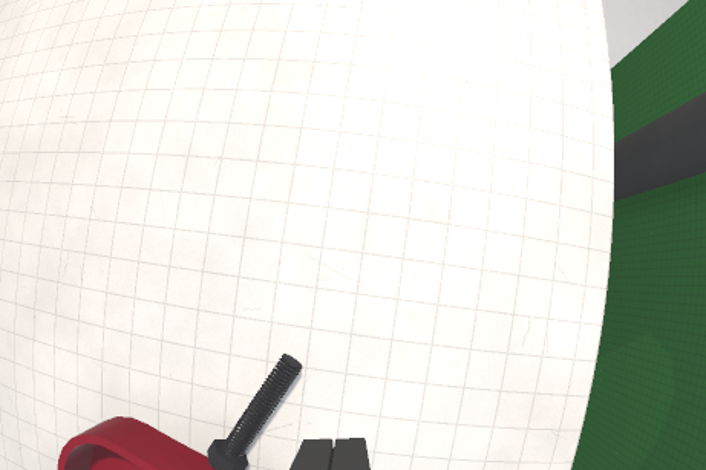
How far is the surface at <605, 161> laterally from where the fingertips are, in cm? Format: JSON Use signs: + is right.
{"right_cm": 12.2}
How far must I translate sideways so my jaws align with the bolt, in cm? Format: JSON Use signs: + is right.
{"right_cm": -3.5}
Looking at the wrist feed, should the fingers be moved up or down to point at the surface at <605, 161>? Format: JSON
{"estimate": "up"}
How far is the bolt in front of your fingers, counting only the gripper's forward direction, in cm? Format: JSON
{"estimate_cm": 3.7}
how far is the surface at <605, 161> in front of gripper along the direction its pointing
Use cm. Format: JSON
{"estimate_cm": 4.6}
